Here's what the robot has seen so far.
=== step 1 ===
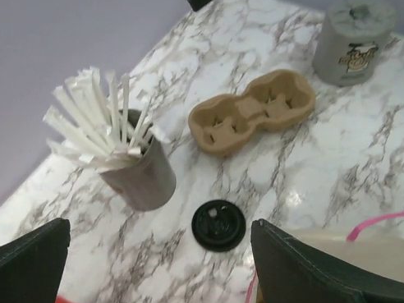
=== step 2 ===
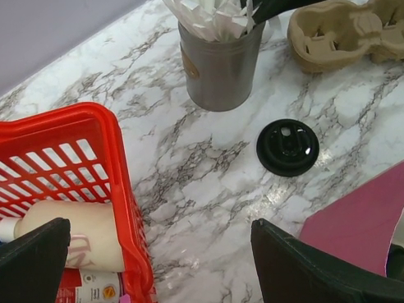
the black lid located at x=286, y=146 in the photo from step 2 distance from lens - 0.464m.
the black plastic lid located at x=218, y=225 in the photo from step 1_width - 0.088m.
